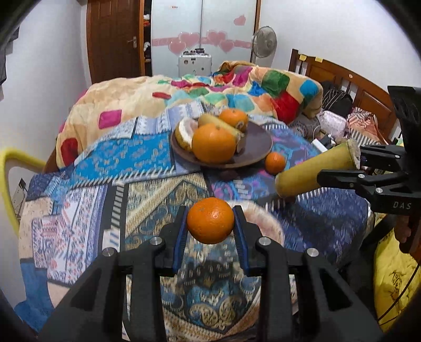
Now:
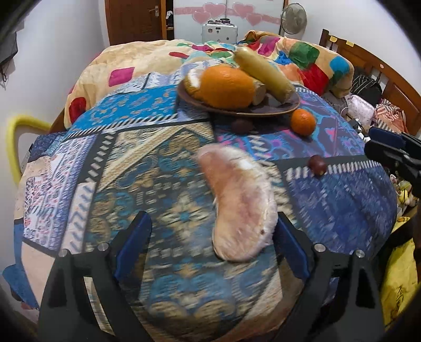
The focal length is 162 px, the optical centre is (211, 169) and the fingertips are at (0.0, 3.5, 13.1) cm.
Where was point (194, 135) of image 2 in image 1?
[192, 186]
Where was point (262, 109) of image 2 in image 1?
[242, 157]
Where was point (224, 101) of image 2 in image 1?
[214, 158]
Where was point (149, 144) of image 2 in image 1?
[159, 195]
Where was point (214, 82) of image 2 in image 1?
[205, 144]
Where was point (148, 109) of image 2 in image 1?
[148, 161]
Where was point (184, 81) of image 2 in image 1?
[176, 134]
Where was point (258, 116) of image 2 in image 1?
[240, 166]
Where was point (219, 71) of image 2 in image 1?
[208, 134]
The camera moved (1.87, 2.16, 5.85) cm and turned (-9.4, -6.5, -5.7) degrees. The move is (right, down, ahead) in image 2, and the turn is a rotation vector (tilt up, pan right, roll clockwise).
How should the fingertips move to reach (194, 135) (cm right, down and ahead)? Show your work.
Match in image 1: (192, 186)
Lens distortion: small
With the camera's turn undone = (192, 186) rotated by (9.4, 6.5, 5.7) degrees = (210, 158)
Disparity in y = 158 − 135 = 23 px
Pixels from centre = 158 − 169 = -11 px
Depth = (focal length × move down − pixels from centre × move ahead) ÷ disparity = (162 × 2.16 − (-11) × 5.85) ÷ 23 = (349.92 − (-64.35)) ÷ 23 = 414.27 ÷ 23 = 18.0 cm
Right of the camera ≈ -1.8 cm
Down from the camera ≈ -3.9 cm
Offset = (right, down, depth) − fingertips = (-1.8, -3.9, 18.0) − (0.0, 3.5, 13.1) = (-1.8, -7.4, 4.9) cm
If I closed now, would that point be between the fingertips? no
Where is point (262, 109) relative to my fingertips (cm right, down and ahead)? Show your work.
Match in image 1: (242, 157)
Lens distortion: too large to triangulate
Estimated depth ≈ 20.4 cm
Right of the camera ≈ 7.0 cm
Down from the camera ≈ -8.3 cm
Offset = (right, down, depth) − fingertips = (7.0, -8.3, 20.4) − (0.0, 3.5, 13.1) = (7.0, -11.8, 7.3) cm
If I closed now, would that point be between the fingertips? no
